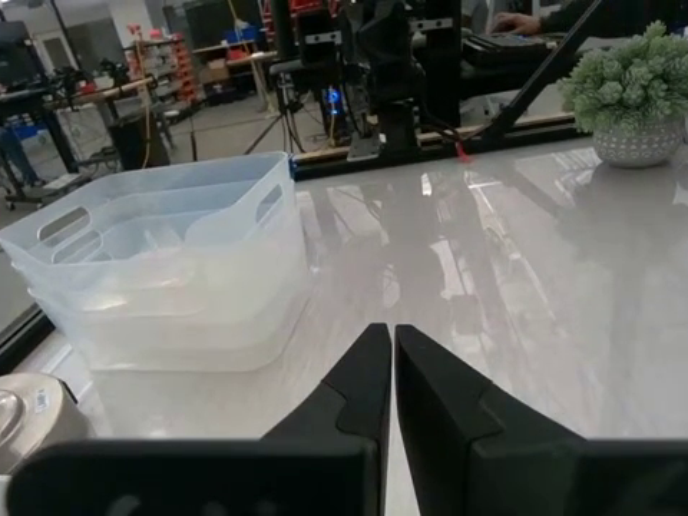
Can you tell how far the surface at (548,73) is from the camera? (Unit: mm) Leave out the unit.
672
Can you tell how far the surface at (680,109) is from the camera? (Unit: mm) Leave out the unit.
505
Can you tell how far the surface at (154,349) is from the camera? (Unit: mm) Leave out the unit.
385
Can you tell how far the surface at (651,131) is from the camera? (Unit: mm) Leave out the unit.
523
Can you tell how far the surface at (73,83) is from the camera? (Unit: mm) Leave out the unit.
3615
